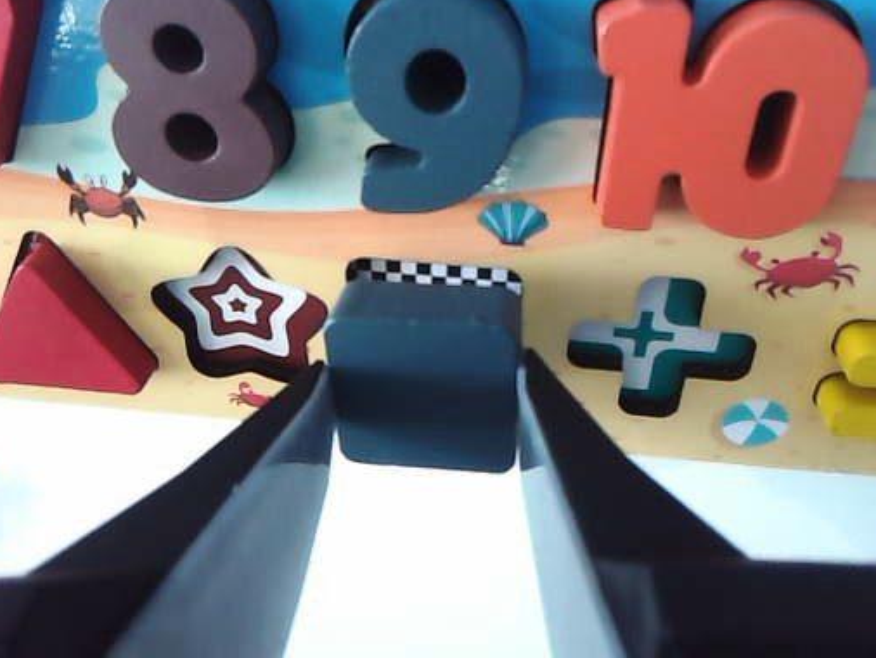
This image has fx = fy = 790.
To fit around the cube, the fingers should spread 3 cm.
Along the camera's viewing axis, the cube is 13 cm out.
